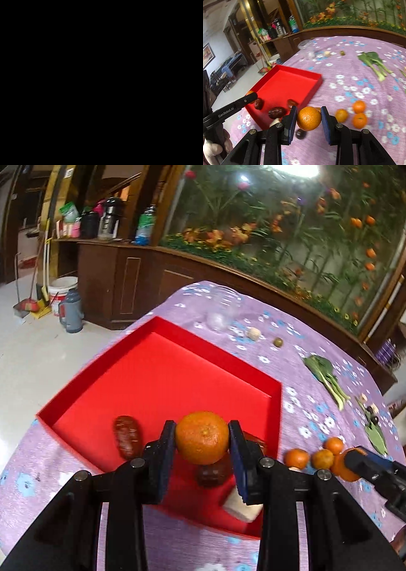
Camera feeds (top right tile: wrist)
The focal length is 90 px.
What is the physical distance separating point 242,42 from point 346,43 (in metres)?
3.725

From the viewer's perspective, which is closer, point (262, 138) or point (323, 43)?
point (262, 138)

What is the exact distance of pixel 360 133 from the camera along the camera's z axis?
0.060m

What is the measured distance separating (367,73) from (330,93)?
159 millimetres

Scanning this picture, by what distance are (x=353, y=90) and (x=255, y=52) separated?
4.600 m

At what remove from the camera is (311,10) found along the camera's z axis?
1051 millimetres

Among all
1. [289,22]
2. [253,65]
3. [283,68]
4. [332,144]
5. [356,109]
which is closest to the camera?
[332,144]

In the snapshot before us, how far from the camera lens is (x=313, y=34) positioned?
126.8 cm

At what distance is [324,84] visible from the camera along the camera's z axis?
0.938 feet

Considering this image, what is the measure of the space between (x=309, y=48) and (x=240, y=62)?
4.069 meters

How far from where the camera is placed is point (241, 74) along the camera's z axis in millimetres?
2946

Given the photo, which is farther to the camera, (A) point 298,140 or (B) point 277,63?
(B) point 277,63

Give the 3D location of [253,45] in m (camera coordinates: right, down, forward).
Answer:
(-2.579, -1.849, 3.681)

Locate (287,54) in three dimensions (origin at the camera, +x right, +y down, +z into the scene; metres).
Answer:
(-0.331, -0.540, 1.647)

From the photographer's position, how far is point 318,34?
4.010 feet

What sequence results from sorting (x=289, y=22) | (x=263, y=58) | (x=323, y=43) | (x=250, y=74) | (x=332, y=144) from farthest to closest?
(x=250, y=74)
(x=263, y=58)
(x=289, y=22)
(x=323, y=43)
(x=332, y=144)

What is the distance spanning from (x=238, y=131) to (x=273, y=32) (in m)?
1.714

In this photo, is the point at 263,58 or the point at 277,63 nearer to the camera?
the point at 277,63

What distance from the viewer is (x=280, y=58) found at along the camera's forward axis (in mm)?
1794

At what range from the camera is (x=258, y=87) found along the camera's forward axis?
0.349 meters

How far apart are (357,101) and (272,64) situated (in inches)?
78.37

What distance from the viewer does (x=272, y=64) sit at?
1.918m

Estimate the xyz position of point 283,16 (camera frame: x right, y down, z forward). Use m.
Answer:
(-0.383, -1.155, 1.233)
